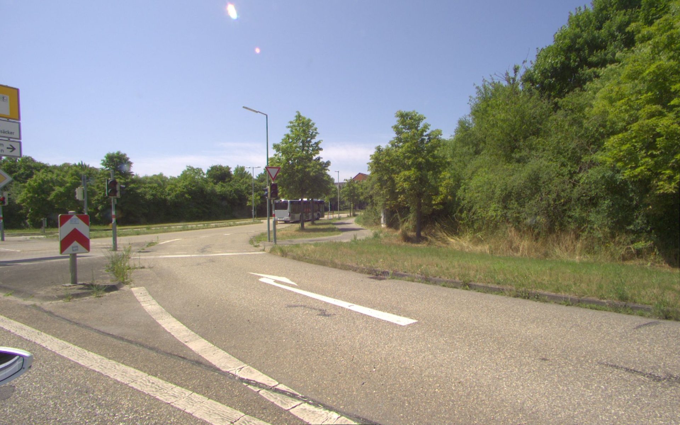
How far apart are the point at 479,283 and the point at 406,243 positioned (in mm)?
10121

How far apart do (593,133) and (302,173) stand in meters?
18.4

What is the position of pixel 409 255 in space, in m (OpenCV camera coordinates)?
(2.35, 1.20, 11.81)

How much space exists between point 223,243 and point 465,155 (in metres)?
16.3

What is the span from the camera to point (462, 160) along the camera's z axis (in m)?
19.2

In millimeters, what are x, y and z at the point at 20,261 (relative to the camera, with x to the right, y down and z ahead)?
(-10741, 1379, 11685)

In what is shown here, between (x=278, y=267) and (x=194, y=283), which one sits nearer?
(x=194, y=283)

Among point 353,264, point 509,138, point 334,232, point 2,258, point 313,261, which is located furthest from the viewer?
point 334,232

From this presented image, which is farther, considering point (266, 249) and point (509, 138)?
point (509, 138)

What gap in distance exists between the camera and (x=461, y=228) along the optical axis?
1647 cm

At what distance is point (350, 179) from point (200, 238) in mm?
36097

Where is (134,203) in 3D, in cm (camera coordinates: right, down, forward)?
(-3296, -240, 5567)

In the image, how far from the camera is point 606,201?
11.6m

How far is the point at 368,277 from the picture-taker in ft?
29.0

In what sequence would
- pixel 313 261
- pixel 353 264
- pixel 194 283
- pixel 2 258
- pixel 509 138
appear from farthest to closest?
1. pixel 509 138
2. pixel 2 258
3. pixel 313 261
4. pixel 353 264
5. pixel 194 283

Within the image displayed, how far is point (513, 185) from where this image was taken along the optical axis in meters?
14.1

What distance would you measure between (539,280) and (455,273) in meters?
1.68

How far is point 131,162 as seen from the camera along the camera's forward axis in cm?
5451

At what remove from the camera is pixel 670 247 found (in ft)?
33.7

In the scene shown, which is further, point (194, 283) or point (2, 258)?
point (2, 258)

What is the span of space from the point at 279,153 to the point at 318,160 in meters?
3.24

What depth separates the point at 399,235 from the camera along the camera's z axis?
1828 cm

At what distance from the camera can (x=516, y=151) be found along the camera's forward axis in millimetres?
15312
